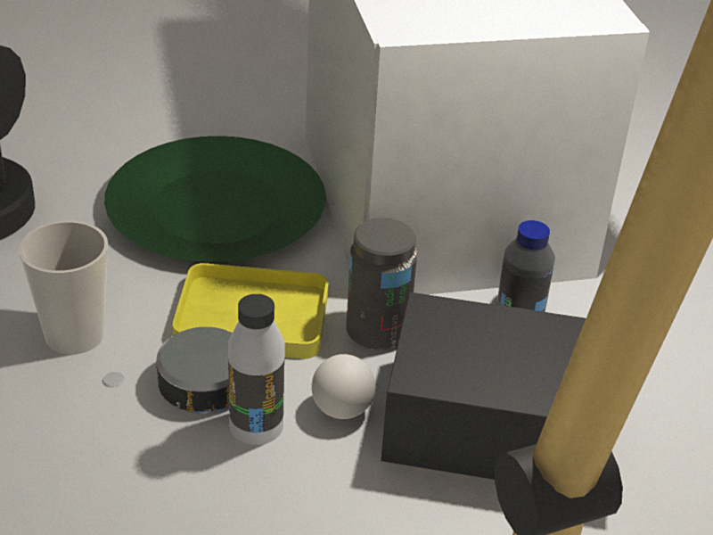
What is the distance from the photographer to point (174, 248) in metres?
1.251

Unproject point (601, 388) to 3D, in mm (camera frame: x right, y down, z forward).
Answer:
(147, 73, 736)

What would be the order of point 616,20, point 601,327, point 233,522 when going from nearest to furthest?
point 601,327, point 233,522, point 616,20

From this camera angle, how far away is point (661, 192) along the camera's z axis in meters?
0.625

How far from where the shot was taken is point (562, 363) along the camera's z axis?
1039 mm

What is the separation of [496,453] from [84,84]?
78.4 centimetres

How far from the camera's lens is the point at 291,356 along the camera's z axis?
114.8 centimetres

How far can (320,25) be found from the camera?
130.0 centimetres

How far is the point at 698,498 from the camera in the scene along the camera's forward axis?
103.5cm

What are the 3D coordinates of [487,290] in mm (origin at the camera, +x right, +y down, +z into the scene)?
(133, 23, 1244)

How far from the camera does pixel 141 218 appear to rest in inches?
51.06

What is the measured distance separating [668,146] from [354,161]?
0.599 metres

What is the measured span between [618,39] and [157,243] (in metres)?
0.500

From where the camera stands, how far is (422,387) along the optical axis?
39.64 inches

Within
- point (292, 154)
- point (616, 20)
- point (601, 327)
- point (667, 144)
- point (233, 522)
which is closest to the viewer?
point (667, 144)

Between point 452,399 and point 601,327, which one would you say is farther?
point 452,399

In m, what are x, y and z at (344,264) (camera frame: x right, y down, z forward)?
(-0.012, -0.003, 1.266)

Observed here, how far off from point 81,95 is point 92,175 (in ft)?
0.582

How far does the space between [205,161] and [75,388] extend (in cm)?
37.5

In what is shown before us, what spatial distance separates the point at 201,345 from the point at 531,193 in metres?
0.348

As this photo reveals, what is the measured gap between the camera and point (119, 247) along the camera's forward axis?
1271mm

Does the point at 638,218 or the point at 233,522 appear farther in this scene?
the point at 233,522
